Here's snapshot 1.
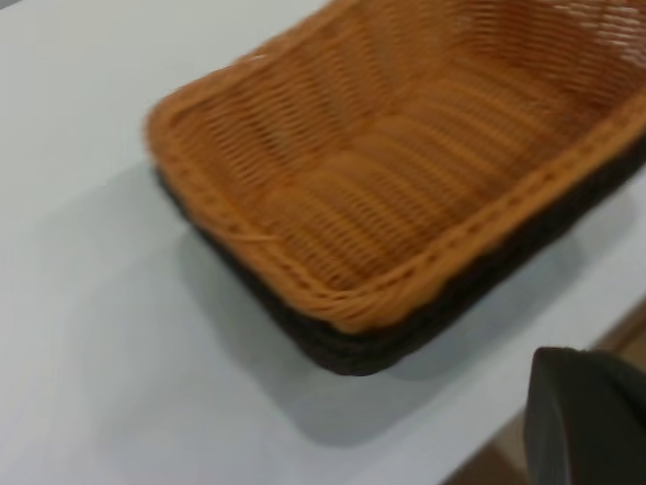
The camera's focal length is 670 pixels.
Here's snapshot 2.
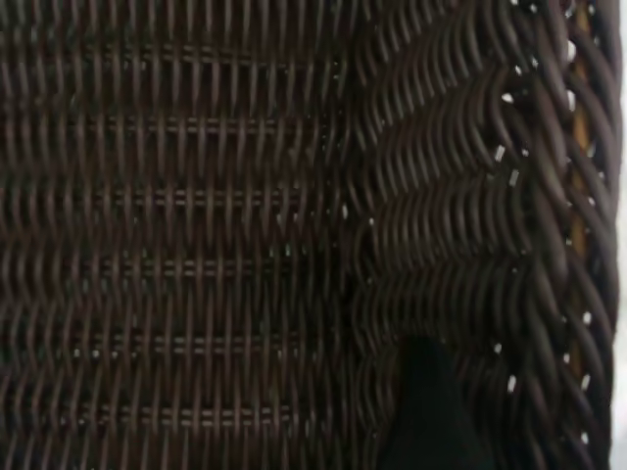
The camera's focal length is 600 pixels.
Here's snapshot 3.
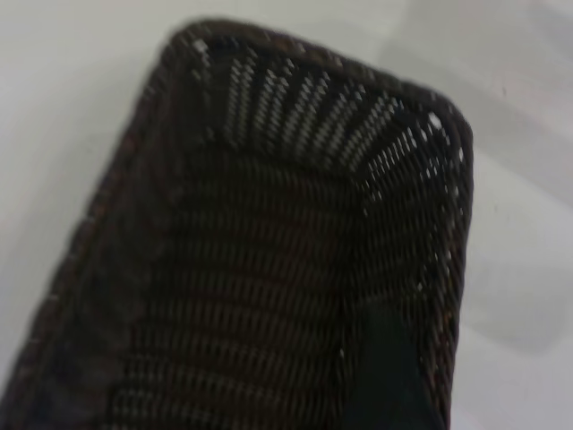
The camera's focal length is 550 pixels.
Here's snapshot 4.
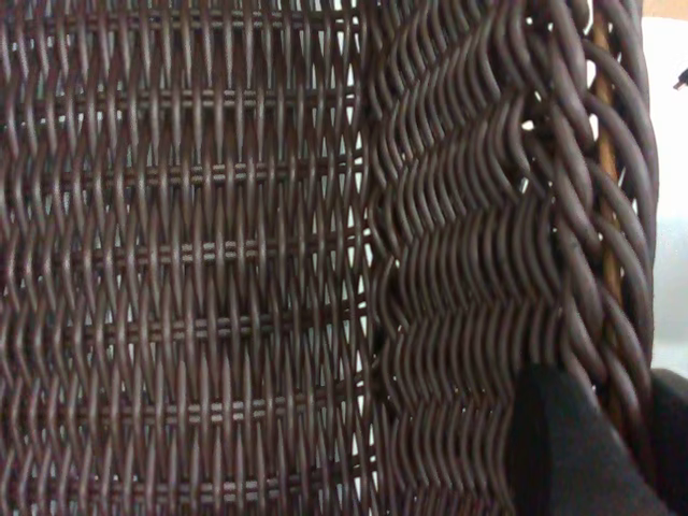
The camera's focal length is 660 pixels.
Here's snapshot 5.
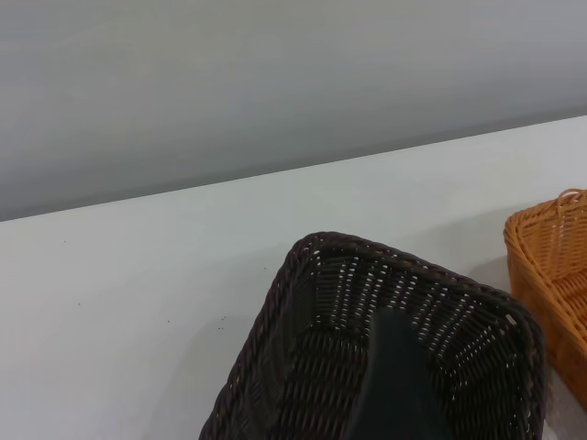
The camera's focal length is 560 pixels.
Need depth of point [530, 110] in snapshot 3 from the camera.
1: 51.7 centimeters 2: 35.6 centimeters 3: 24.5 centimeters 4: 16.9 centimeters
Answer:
1
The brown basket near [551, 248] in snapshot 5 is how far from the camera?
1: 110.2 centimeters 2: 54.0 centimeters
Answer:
2
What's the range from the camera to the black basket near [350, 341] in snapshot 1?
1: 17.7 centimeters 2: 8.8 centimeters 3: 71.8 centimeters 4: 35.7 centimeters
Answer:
4
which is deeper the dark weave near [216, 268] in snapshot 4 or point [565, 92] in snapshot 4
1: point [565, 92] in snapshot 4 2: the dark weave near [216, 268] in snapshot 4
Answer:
2
